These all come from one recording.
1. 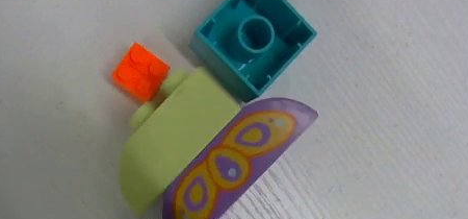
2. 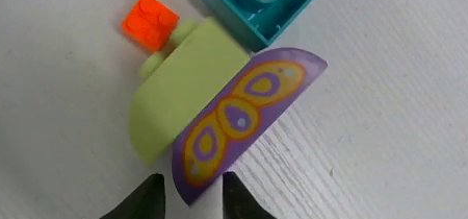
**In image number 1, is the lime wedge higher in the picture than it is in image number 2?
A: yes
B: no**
B: no

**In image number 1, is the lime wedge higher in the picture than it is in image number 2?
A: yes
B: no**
B: no

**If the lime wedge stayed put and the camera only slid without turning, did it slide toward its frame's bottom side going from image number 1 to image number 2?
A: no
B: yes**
B: yes

